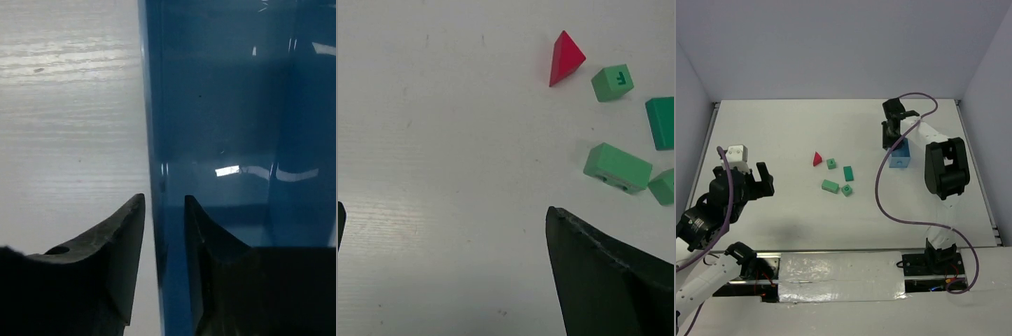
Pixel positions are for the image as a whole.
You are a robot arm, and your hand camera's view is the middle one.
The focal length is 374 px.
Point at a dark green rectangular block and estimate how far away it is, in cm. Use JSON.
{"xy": [666, 122], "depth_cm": 41.7}
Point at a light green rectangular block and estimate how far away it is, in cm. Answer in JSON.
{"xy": [617, 167], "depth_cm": 38.0}
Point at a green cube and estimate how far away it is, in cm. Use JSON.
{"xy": [613, 83], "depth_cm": 40.2}
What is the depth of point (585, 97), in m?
0.43
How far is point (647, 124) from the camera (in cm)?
43.1
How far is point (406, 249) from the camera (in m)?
0.36
